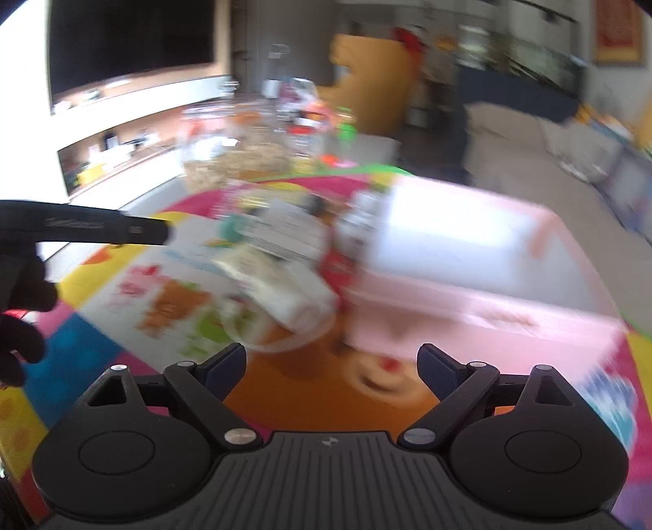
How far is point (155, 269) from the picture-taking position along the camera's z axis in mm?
280

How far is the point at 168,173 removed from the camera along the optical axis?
2.01m

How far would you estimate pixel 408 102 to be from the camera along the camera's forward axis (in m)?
1.96

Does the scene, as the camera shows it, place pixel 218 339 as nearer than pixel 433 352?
No

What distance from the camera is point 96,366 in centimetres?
18.2

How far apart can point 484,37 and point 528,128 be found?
83.2 cm

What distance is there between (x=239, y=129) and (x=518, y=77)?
2.04 metres

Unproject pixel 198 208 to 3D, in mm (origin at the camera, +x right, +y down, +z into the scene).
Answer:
(-182, -92, 388)

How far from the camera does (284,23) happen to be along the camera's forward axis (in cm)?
268.9

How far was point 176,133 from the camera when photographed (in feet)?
7.26

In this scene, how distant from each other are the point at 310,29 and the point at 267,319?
14.552 ft

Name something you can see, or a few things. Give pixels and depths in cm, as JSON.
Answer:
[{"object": "pink box", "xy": [468, 277], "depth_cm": 28.1}, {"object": "tube", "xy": [282, 285], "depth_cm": 27.3}]

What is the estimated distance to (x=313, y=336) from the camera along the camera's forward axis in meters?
0.23

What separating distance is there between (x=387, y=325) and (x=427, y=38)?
6.02m

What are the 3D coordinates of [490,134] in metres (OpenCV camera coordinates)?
(1.032, -0.897, 1.596)

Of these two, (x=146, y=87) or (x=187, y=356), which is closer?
(x=187, y=356)

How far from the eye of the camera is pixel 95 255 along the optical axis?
305 mm

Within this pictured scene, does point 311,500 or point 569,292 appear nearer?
point 311,500
